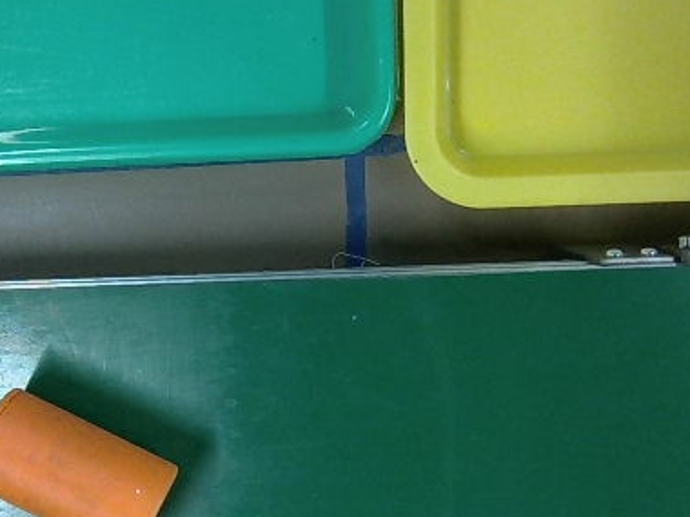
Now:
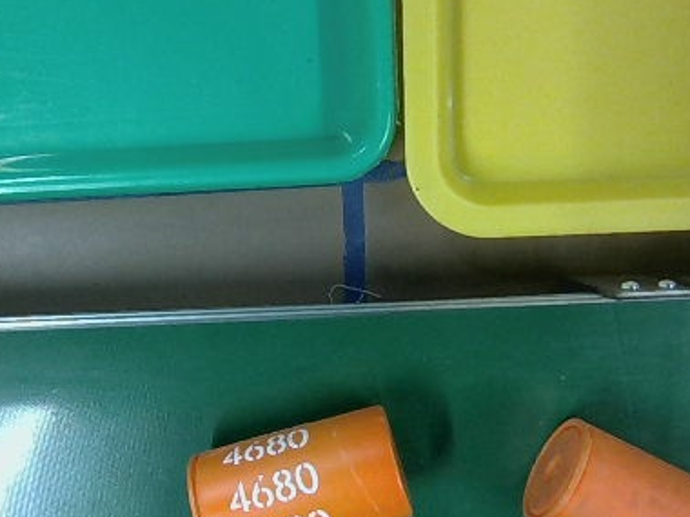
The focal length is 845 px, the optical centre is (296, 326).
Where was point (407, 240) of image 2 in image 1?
[406, 210]
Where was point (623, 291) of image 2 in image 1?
[608, 258]
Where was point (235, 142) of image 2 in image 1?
[243, 116]
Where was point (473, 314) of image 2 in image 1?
[467, 278]
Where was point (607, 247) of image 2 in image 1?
[595, 218]
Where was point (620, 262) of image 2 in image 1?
[607, 231]
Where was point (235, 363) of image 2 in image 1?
[244, 323]
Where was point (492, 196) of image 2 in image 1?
[487, 169]
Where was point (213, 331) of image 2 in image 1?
[224, 293]
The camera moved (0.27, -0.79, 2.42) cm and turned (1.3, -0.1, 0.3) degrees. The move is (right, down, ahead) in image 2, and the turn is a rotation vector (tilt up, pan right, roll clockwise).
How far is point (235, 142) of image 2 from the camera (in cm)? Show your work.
Match in image 1: (243, 116)
Lens distortion: small
Corrected for the turn = (243, 116) rotated by (-1.3, 0.1, -0.3) degrees = (244, 137)
Disparity in x = 244 - 235 = 9 px, too small to triangulate
Depth by eye: about 39.7 cm
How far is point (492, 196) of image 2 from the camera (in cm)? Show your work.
Match in image 1: (487, 169)
Lens distortion: small
Corrected for the turn = (487, 169) rotated by (-1.3, 0.1, -0.3) degrees = (487, 188)
Disparity in y = 188 - 196 = -8 px, too small to triangulate
Depth by eye: about 38.1 cm
